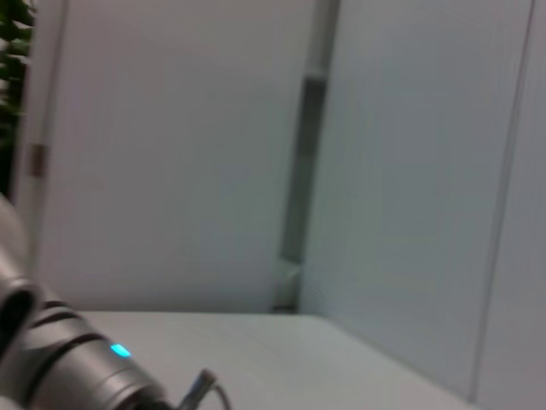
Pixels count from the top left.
Measured from the camera, the spot at pixel (53, 33) is 73 cm away.
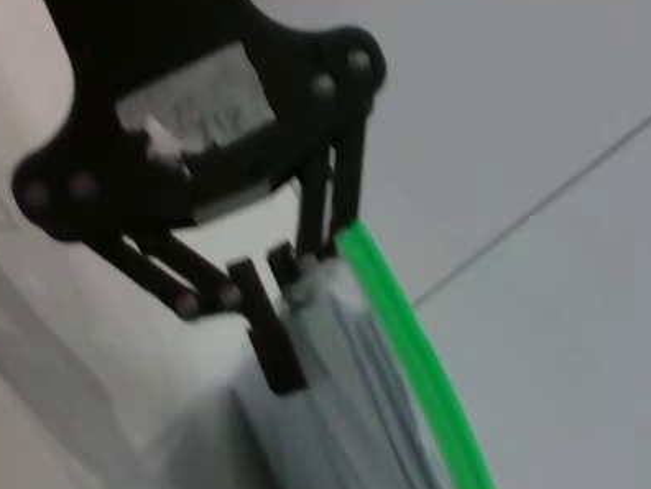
Measured from the camera, the spot at pixel (513, 366) is 60 cm away.
